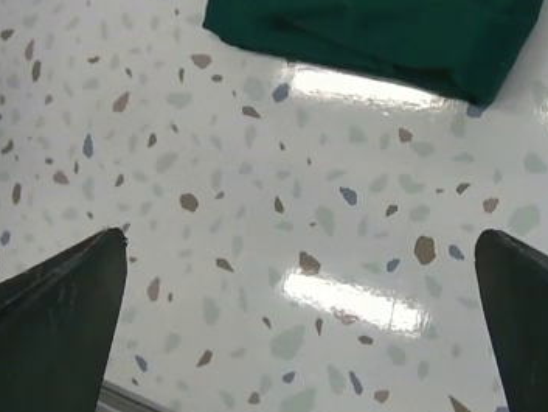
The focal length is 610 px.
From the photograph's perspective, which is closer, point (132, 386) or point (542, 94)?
point (542, 94)

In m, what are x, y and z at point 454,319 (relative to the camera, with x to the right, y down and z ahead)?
(0.116, 0.072, 0.390)

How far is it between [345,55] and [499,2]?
4.05 inches

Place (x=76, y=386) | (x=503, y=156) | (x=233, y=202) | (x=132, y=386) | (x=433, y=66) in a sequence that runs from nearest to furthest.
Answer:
1. (x=76, y=386)
2. (x=433, y=66)
3. (x=503, y=156)
4. (x=233, y=202)
5. (x=132, y=386)

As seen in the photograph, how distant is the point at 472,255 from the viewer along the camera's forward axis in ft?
1.26

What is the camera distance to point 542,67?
361 millimetres

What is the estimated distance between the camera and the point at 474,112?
382mm

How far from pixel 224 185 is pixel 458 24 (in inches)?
8.61

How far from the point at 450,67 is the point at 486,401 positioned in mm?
207

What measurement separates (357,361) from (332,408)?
39 mm

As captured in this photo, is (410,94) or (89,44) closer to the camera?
(410,94)

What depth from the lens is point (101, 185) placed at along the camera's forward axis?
0.54 meters

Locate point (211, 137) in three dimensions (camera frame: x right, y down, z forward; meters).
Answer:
(-0.049, -0.054, 0.484)

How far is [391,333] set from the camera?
41.1 cm

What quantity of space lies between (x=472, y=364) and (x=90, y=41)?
41.7 centimetres

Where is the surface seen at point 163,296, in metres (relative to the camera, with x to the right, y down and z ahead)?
(-0.089, 0.073, 0.509)

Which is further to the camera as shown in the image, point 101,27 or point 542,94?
point 101,27

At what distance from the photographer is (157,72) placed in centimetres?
51.2

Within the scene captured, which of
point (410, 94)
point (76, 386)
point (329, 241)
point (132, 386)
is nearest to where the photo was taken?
point (76, 386)

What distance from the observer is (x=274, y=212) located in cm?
45.7

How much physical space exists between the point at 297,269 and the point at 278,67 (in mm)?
150

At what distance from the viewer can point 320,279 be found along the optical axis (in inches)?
17.24

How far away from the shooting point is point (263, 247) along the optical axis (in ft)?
1.51
